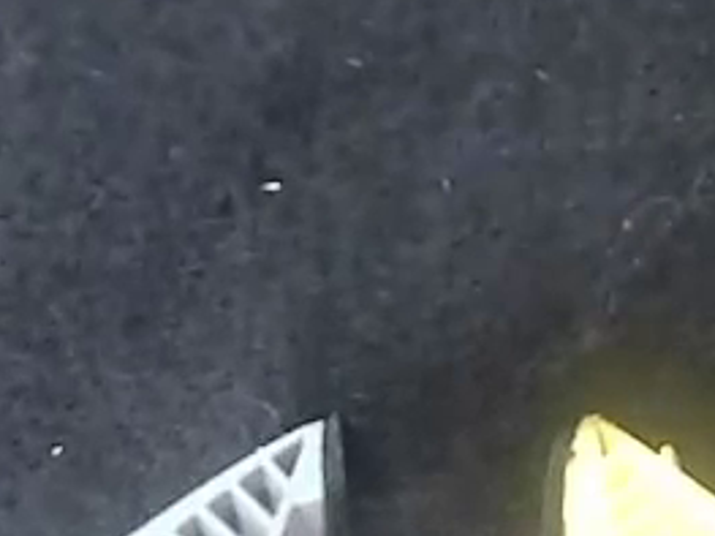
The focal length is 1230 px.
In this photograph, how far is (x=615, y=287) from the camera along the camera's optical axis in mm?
108

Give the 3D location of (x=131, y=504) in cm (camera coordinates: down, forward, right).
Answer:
(2.2, 11.8, -2.1)

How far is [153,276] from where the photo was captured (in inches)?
4.35

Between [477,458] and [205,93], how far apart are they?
4.1 cm

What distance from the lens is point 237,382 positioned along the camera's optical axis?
113 millimetres

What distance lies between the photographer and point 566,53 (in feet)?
0.34

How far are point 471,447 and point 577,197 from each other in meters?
0.03

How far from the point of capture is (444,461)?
114 mm

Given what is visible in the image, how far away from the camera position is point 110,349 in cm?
11.3

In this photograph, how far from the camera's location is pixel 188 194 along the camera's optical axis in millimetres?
108

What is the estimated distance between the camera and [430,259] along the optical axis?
108mm

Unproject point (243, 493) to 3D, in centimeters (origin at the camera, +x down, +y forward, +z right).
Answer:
(1.9, 10.7, -1.0)

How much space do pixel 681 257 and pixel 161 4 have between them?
49 millimetres

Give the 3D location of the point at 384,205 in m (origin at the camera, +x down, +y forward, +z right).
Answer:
(-0.005, 0.107, 0.002)

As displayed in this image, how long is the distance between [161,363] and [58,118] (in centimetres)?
2.3

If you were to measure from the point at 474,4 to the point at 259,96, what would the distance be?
2.0 cm

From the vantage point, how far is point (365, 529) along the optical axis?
0.12 m
